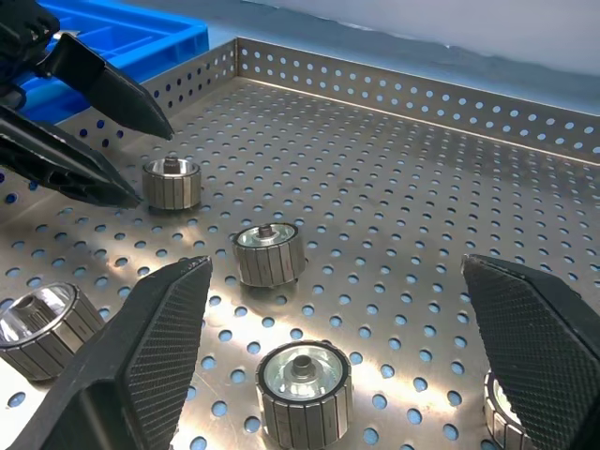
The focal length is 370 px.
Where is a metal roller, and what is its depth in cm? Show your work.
Position in the image: (305, 377)
Endpoints: (258, 395), (352, 395)
Span in pixels = 352 - 258 = 94 px
Physical span ≈ 3.6 cm
Depth = focal length × physical span / span in pixels = 370 × 3.6 / 94 = 14.2 cm
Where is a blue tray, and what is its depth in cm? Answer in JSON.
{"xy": [105, 25], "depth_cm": 39.4}
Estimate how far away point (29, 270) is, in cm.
20.6
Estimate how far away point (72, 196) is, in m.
0.193
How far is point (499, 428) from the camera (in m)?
0.151
